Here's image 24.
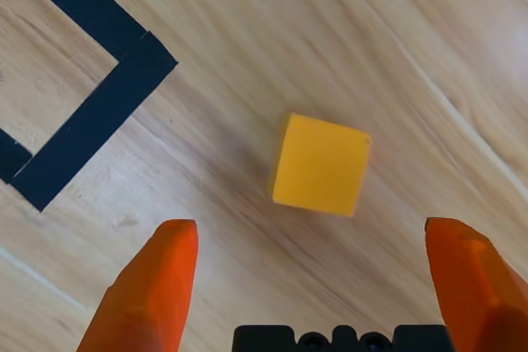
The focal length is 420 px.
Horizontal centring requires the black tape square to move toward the right.
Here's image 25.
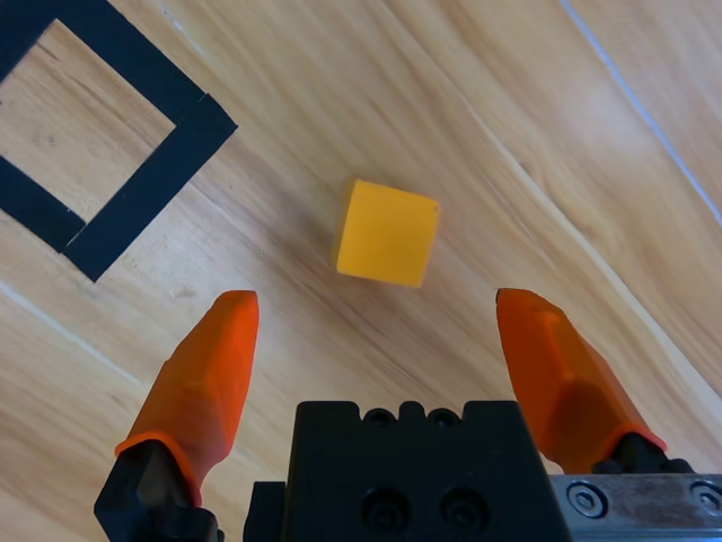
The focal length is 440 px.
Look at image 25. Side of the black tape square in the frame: left.
